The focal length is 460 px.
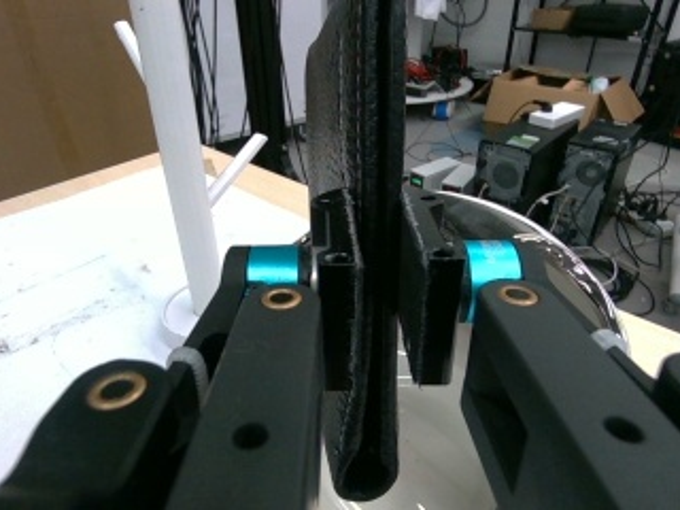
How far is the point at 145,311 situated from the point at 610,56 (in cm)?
296.2

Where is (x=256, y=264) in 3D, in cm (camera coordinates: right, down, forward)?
(-1.6, 0.2, 9.0)

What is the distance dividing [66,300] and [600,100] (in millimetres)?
2249

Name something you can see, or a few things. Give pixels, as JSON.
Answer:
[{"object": "bowl", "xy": [551, 260]}, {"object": "wallet", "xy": [360, 128]}]

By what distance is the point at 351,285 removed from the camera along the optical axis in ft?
0.273

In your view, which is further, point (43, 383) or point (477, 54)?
point (477, 54)

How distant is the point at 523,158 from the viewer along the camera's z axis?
1.295 metres

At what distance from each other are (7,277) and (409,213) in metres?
0.345

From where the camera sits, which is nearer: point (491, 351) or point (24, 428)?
point (491, 351)

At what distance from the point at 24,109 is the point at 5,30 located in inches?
8.94

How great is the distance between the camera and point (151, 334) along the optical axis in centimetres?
27.6

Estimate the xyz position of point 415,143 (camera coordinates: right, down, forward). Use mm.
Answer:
(384, -568, 2352)

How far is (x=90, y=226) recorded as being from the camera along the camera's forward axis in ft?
1.277

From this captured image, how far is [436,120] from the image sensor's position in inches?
104.31

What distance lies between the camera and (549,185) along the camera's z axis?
1459 mm

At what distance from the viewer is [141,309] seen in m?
0.295

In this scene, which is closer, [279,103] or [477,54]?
[279,103]

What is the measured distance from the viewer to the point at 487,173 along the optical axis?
4.592ft
